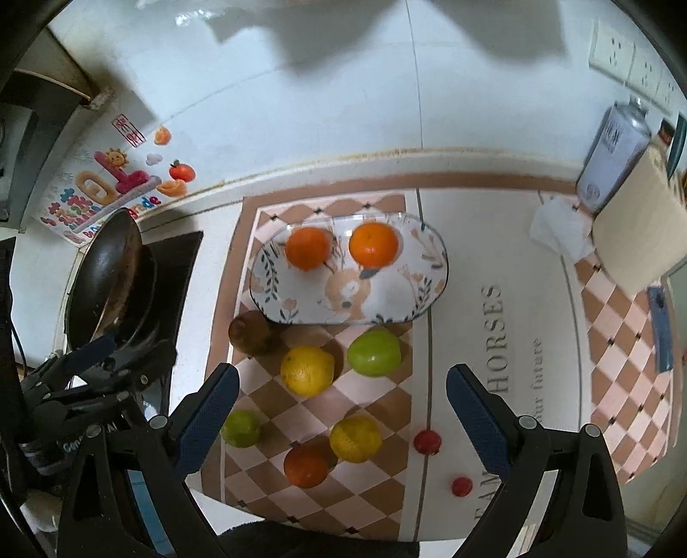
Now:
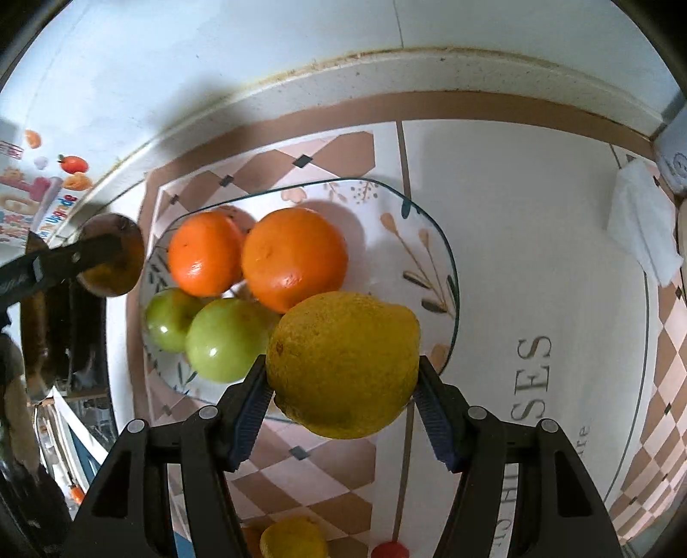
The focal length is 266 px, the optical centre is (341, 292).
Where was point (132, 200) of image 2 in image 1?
[224, 214]
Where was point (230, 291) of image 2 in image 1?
[326, 266]
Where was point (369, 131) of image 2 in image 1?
[402, 193]
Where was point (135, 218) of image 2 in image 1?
[233, 225]
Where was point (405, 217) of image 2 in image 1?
[422, 231]
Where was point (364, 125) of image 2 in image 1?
[399, 189]
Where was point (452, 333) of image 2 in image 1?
[446, 277]
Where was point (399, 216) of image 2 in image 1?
[420, 230]
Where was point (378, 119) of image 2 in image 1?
[406, 187]
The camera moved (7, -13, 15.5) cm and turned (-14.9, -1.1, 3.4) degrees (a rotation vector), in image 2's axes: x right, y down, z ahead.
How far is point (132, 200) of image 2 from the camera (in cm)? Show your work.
Match in image 1: (224, 214)
Lens distortion: too large to triangulate
Estimated depth ≈ 28.6 cm
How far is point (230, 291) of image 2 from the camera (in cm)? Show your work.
Match in image 1: (326, 266)
Lens distortion: too large to triangulate
Estimated depth ≈ 20.1 cm
